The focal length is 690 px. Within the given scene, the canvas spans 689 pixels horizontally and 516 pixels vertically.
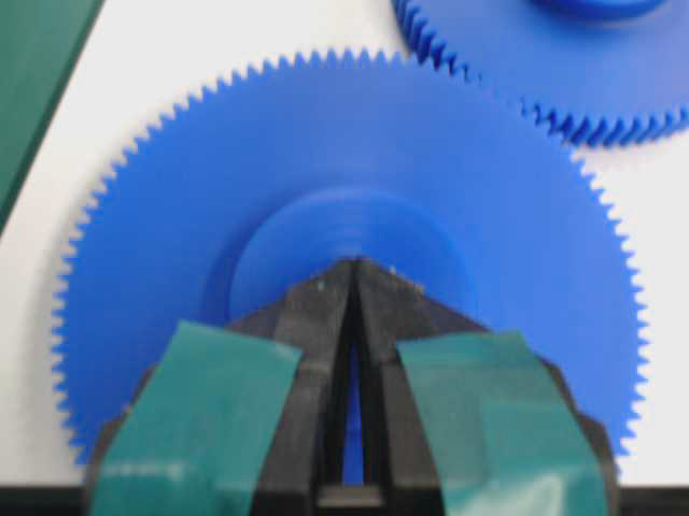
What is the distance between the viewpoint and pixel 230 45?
0.560ft

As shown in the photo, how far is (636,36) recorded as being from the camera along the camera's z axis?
0.164 metres

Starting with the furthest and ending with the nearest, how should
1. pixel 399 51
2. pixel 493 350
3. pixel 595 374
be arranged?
pixel 399 51, pixel 595 374, pixel 493 350

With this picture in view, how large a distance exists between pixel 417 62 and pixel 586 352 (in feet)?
0.254

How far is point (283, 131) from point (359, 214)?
0.087 feet

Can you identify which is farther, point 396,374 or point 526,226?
point 526,226

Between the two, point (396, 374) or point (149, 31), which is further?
point (149, 31)

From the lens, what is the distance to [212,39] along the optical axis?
17.1 cm

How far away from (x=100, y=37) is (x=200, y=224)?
5.7 cm

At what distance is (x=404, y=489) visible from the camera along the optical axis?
6.6 cm

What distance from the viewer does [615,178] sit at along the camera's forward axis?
0.552 feet

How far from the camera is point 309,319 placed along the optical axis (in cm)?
10.9

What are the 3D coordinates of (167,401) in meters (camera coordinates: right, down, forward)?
(-0.019, 0.017, 0.077)

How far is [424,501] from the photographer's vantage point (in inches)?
2.62

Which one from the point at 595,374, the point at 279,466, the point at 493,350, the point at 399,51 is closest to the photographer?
the point at 279,466

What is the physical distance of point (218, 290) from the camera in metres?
0.158

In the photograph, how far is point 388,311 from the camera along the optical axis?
11.3cm

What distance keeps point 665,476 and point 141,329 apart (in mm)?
124

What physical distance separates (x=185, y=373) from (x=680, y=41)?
0.482 feet

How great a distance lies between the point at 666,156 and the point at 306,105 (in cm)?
9.0

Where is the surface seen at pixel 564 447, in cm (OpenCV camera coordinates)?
(2.4, 2.0, 6.9)

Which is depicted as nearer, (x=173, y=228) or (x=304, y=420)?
(x=304, y=420)

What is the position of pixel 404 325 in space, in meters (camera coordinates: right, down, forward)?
(0.011, 0.011, 0.107)
